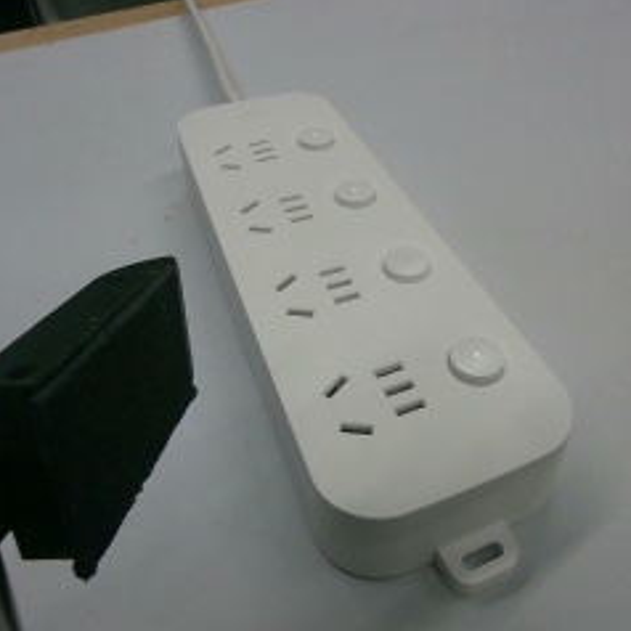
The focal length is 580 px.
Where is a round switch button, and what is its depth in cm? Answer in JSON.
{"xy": [475, 353], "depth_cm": 15.1}
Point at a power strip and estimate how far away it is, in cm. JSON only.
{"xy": [420, 404], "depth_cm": 14.2}
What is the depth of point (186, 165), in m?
0.230
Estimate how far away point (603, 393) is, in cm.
18.4
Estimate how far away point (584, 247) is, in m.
0.237
